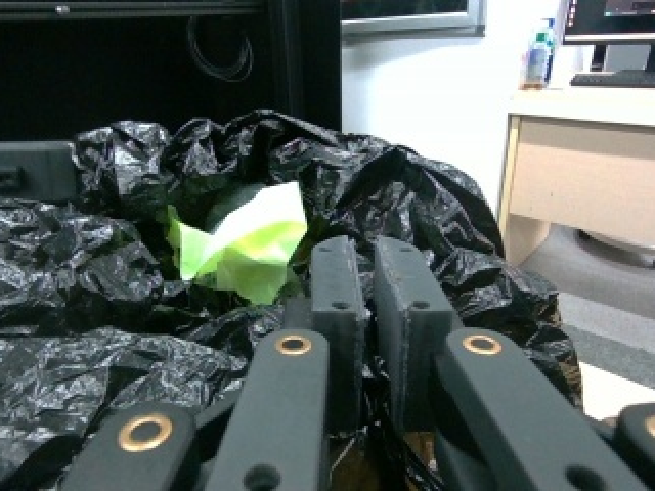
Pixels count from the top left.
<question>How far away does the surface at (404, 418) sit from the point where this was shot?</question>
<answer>3.2 inches</answer>
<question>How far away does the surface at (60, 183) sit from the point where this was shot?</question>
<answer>7.8 inches</answer>
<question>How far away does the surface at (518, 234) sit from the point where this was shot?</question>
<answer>68.1 inches</answer>
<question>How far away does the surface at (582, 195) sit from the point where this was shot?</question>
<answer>54.9 inches</answer>
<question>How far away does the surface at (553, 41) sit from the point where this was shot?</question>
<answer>53.8 inches</answer>
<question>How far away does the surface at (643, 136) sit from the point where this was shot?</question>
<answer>48.0 inches</answer>
